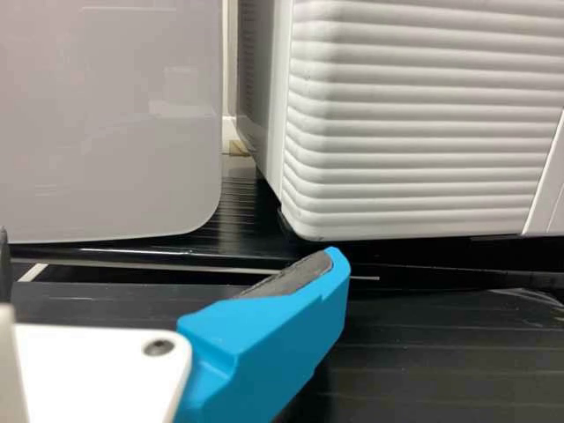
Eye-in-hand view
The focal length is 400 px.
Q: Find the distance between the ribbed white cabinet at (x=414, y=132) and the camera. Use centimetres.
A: around 23 centimeters
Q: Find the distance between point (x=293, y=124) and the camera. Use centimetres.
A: around 24 centimeters
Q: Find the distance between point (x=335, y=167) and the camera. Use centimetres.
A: around 23 centimeters
